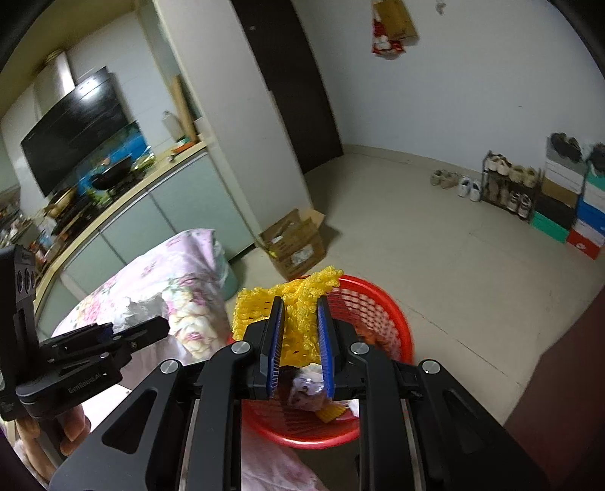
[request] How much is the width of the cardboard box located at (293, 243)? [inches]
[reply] 11
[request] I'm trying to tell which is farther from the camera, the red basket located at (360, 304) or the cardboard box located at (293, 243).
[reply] cardboard box
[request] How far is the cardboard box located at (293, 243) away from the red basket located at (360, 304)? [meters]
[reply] 0.85
